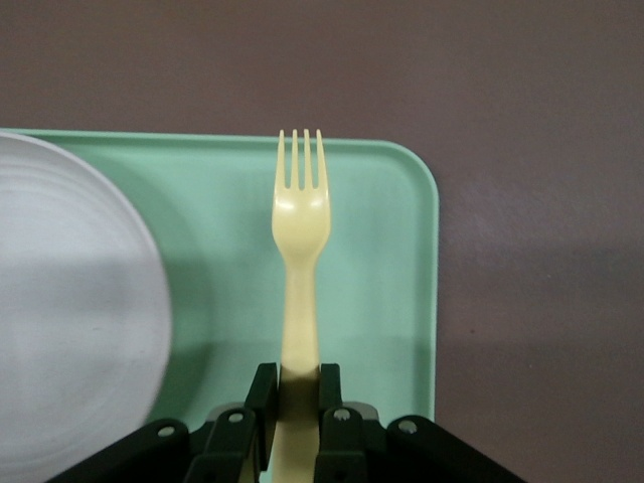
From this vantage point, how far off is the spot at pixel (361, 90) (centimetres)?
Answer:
~23.2 cm
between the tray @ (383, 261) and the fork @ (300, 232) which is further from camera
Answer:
the tray
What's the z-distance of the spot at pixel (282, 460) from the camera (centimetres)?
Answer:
~13.9 cm
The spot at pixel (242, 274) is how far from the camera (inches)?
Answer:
~8.8 in
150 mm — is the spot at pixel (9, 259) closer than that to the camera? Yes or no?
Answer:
no
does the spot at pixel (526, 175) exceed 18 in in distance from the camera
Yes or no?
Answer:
no
